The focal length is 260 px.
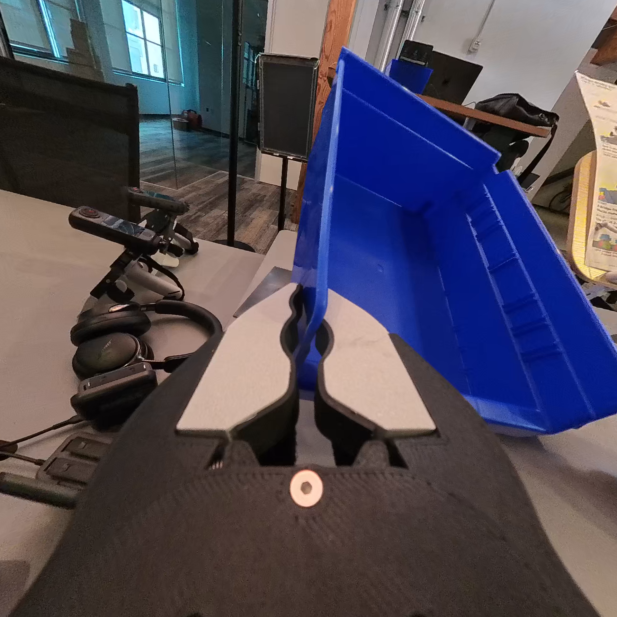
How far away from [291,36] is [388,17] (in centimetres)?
123.1

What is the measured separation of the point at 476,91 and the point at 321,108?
2.799 metres

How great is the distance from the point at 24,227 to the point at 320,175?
0.830 m

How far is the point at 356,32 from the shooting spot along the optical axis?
2.901 metres

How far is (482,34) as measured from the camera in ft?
10.556

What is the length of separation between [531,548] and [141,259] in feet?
1.879

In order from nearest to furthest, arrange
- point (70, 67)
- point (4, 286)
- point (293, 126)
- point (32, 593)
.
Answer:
point (32, 593) < point (4, 286) < point (293, 126) < point (70, 67)

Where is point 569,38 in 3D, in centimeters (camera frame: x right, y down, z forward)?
(320.2, -330.9, 317.5)

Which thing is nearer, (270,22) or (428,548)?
(428,548)

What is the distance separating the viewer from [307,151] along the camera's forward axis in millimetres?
1061

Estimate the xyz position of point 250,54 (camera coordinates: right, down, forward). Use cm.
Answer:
(-75.5, -331.0, 336.9)

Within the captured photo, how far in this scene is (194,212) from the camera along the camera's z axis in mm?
2543

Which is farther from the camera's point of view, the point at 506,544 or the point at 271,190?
the point at 271,190

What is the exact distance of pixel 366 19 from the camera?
111.52 inches

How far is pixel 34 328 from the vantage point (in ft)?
1.349

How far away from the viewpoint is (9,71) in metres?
0.656

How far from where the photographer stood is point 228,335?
9.2cm

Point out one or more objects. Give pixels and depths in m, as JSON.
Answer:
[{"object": "empty blue bin", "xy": [400, 250], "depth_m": 0.295}, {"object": "printed box", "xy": [601, 200], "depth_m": 0.430}, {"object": "black switch box", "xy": [73, 457], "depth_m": 0.248}, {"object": "grey table", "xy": [40, 267], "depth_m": 0.523}]
